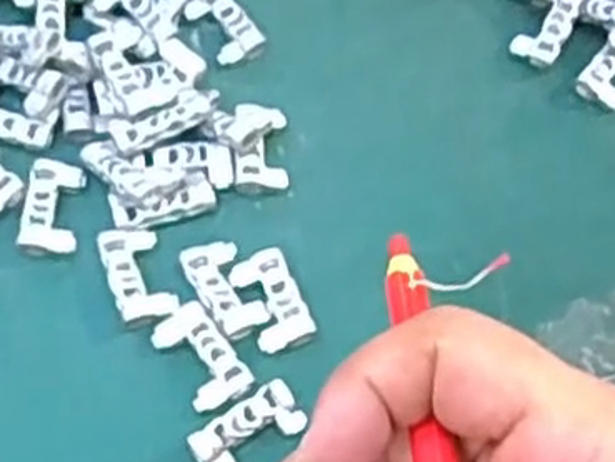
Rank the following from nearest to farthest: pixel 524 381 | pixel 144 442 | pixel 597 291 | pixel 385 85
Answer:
pixel 524 381, pixel 144 442, pixel 597 291, pixel 385 85

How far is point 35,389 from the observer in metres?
0.303

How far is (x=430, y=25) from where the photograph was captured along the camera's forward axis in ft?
1.245

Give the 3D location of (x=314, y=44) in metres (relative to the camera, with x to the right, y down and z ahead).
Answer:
(0.002, -0.062, 0.372)

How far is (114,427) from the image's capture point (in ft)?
0.970

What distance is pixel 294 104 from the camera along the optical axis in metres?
0.357

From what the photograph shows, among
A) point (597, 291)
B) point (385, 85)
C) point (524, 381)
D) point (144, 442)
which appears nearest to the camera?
point (524, 381)

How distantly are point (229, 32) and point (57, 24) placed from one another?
55 millimetres

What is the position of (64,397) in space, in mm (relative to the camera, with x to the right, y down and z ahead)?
(-66, 46, 301)

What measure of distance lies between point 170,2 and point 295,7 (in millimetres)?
42

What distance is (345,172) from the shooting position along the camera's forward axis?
34.3 cm

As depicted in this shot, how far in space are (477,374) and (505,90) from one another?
18.1 centimetres

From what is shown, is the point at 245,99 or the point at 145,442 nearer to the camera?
the point at 145,442

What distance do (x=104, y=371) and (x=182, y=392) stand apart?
0.023 meters

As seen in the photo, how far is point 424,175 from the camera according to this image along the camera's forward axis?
34.4 centimetres

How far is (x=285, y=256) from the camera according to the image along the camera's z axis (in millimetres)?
324

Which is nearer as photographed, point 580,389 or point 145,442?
point 580,389

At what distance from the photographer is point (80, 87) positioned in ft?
1.143

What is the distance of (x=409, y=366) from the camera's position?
0.204 meters

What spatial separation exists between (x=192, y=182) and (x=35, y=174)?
0.153 feet

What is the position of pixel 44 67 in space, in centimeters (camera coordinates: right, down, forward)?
(-8.1, -5.0, 34.4)

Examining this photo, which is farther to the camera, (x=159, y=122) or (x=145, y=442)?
(x=159, y=122)

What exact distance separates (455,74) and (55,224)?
13.9cm
